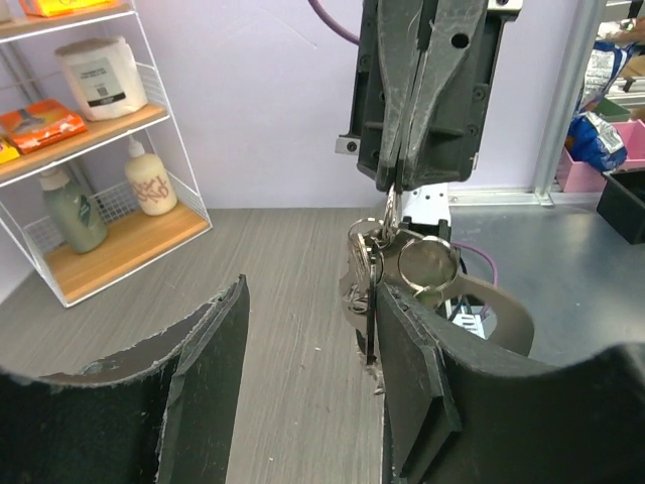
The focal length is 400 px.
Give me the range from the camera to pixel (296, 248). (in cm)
75.0 cm, roughly.
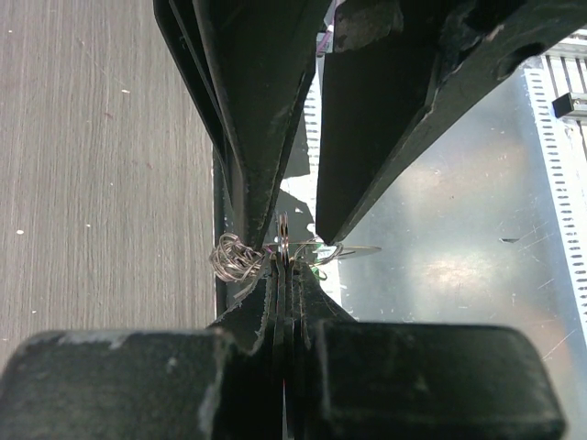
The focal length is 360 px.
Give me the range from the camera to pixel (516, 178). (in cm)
50.4 cm, roughly.
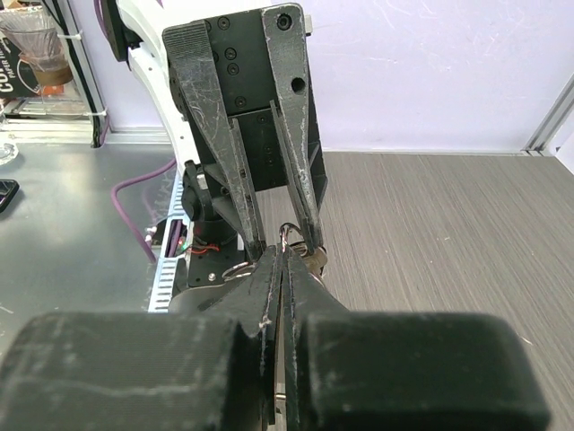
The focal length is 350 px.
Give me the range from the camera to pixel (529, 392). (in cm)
3.0 cm, roughly.
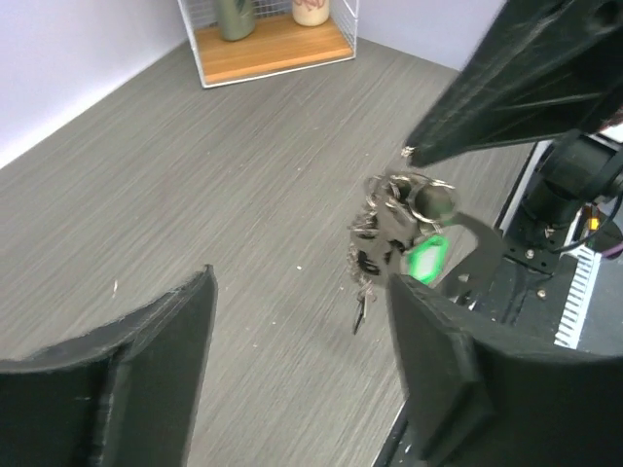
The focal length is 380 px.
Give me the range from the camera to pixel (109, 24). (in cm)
67.2 cm, roughly.
